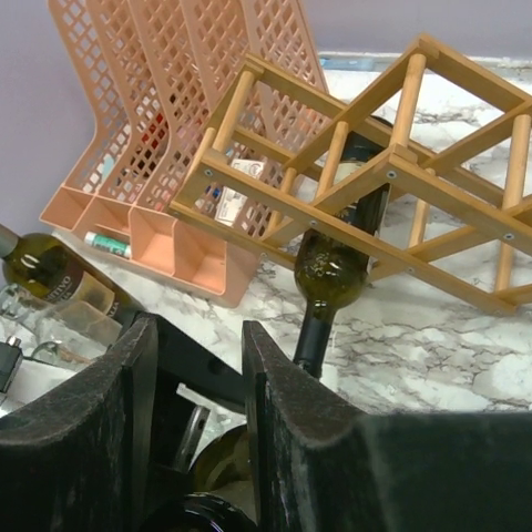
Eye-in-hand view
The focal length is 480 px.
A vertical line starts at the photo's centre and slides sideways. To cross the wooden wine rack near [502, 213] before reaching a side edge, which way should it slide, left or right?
Right.
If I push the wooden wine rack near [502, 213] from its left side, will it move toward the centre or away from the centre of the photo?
Away from the centre.
